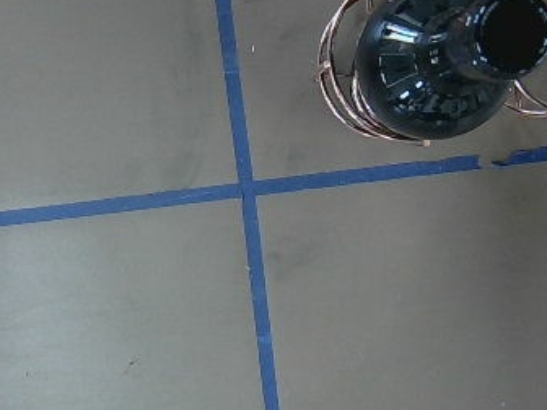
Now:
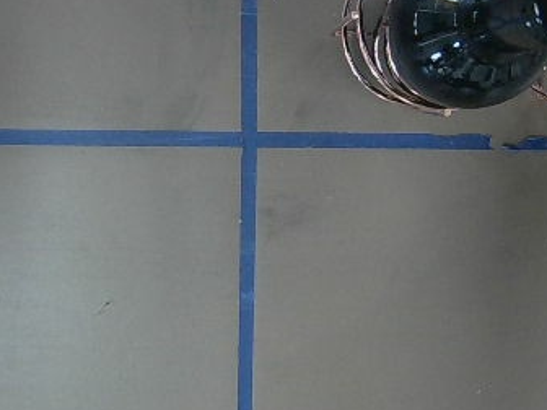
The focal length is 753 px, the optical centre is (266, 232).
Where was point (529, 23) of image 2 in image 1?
[475, 62]
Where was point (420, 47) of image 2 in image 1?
[388, 89]
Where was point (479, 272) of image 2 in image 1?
[486, 288]
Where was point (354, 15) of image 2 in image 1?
[326, 64]
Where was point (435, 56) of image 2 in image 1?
[404, 95]
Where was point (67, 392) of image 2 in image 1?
out of view
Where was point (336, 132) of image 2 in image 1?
[329, 172]
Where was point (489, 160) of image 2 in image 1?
[480, 179]
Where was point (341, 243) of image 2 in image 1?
[348, 277]
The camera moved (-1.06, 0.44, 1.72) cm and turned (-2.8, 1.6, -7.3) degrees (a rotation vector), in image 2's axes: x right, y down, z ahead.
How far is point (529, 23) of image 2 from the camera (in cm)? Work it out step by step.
In image 1: (475, 62)
Lens distortion: small
Without the rotation = (475, 62) rotated by (2.8, -1.6, 7.3) degrees = (477, 51)
Disparity in x = 477 - 529 = -52 px
Pixels from centre = 477 - 266 = 211 px
Depth = (focal length * move right - pixels from centre * move ahead) / disparity = (753 * (-1.06) - 211 * 1.72) / (-52) = (-798.18 - 362.92) / (-52) = -1161.1 / (-52) = 22.3 cm
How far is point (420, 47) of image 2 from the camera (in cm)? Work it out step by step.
In image 1: (388, 89)
Lens distortion: small
Without the rotation = (388, 89) rotated by (2.8, -1.6, 7.3) degrees = (387, 67)
Disparity in x = 387 - 420 = -33 px
Pixels from centre = 387 - 266 = 121 px
Depth = (focal length * move right - pixels from centre * move ahead) / disparity = (753 * (-1.06) - 121 * 1.72) / (-33) = (-798.18 - 208.12) / (-33) = -1006.3 / (-33) = 30.5 cm
